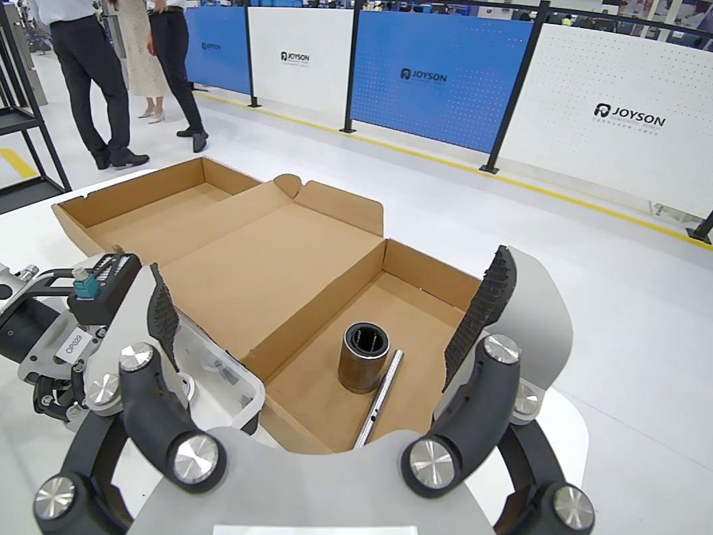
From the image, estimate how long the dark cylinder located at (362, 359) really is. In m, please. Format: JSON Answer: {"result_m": 0.082}
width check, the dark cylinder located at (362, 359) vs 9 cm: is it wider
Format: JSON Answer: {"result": false}
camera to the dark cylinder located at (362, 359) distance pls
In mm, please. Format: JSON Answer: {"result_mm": 339}
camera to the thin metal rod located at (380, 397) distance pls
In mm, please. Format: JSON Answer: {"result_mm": 363}
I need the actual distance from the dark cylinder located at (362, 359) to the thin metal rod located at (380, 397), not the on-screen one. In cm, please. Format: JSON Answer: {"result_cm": 6.1}
